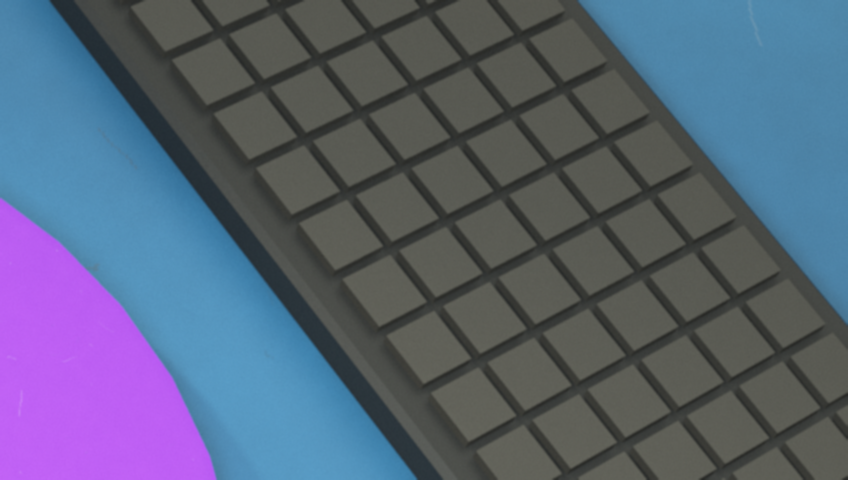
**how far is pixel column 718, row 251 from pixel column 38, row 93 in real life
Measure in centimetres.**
around 18.4 cm

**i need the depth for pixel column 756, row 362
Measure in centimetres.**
around 91.7 cm

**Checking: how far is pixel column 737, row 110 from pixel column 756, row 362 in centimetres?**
around 9.7 cm

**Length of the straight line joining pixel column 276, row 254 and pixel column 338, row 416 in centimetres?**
around 4.4 cm

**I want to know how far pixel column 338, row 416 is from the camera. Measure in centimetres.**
around 89.1 cm

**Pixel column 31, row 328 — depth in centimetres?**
around 86.1 cm

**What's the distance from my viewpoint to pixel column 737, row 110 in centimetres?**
around 98.6 cm

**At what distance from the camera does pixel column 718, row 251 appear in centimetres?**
around 93.4 cm

